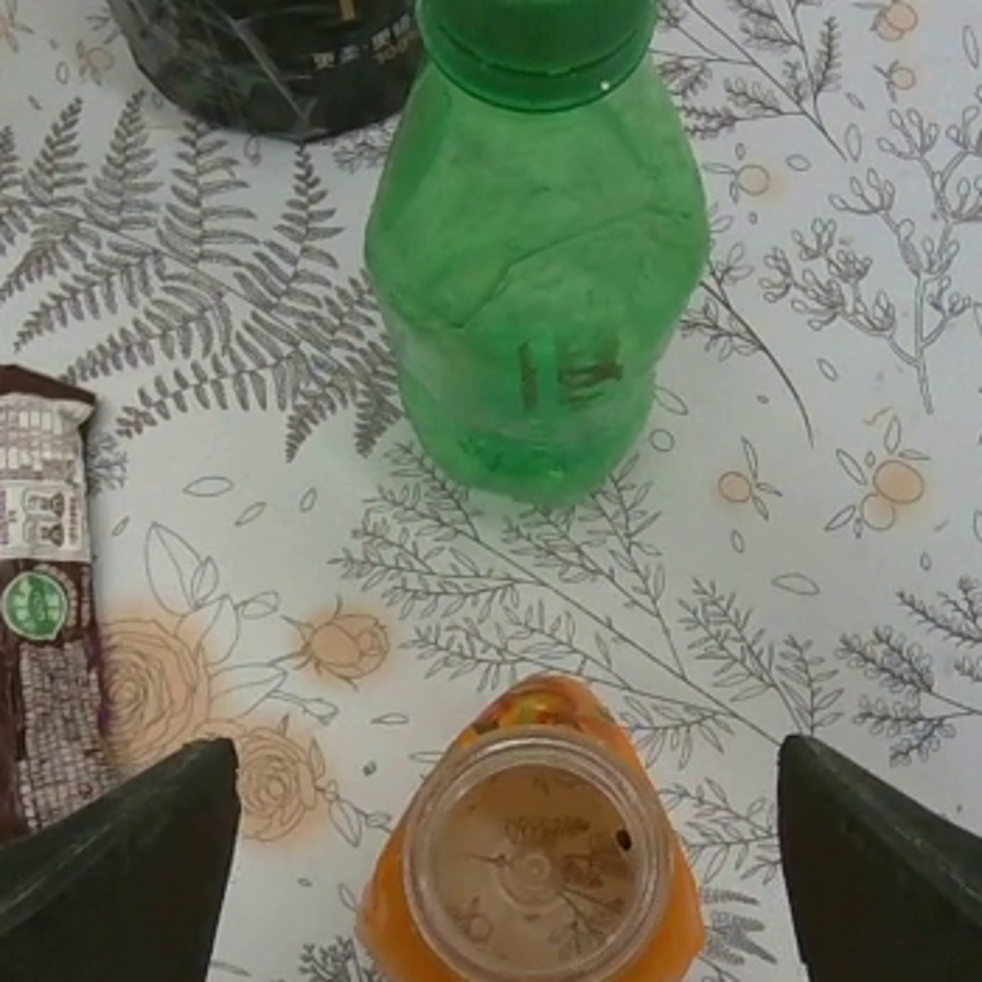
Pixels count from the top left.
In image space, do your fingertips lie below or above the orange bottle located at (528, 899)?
The fingertips appear above the orange bottle located at (528, 899) in the photo.
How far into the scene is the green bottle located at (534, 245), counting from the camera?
Its depth is about 17.1cm.
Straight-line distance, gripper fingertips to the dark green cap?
The dark green cap is 9.4cm away.
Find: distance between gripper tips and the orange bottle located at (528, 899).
Distance is 2.5cm.
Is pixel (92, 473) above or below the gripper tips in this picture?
In the picture, pixel (92, 473) is above the gripper tips.
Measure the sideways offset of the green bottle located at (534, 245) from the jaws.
Maybe 0.4cm right.
